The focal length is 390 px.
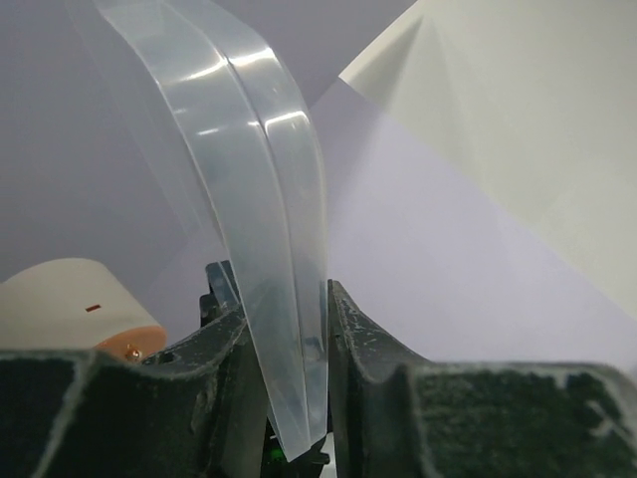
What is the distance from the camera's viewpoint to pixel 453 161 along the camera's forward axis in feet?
3.136

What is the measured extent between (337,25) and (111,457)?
99.0cm

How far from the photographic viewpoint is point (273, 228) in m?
0.104

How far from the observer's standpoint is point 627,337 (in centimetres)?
82.1

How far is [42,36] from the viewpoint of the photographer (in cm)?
49.1

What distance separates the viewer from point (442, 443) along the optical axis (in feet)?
0.101

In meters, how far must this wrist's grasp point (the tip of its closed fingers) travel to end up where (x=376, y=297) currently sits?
0.778

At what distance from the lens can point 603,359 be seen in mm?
819

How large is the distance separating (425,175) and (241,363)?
94.0 cm

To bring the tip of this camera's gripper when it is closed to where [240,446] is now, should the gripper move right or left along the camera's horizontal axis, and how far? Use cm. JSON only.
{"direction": "left", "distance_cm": 1.8}

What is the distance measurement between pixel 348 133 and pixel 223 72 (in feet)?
3.130

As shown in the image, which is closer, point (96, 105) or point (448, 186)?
point (96, 105)

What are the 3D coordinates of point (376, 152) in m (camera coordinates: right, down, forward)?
(0.151, -0.225, 0.990)

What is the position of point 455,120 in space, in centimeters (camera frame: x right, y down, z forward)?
(34.6, -30.2, 97.3)

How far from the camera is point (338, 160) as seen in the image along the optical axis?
99.8 centimetres

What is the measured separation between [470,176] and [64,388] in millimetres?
1005

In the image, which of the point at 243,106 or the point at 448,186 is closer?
the point at 243,106

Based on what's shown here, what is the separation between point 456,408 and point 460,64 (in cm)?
112.5

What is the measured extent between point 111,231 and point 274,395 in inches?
31.19

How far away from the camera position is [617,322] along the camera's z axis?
82.9cm

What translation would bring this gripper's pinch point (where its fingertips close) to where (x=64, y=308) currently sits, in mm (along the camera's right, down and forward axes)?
(-353, 74, 387)

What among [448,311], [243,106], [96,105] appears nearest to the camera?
[243,106]

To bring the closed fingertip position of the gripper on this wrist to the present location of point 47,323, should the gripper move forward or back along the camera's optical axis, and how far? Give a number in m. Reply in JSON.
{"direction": "forward", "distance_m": 0.370}

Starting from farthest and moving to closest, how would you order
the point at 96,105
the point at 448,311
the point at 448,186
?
1. the point at 448,186
2. the point at 448,311
3. the point at 96,105

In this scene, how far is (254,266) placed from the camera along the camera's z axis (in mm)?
106

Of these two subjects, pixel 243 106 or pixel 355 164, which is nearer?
pixel 243 106

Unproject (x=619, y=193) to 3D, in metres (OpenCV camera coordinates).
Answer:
(0.684, -0.108, 0.872)
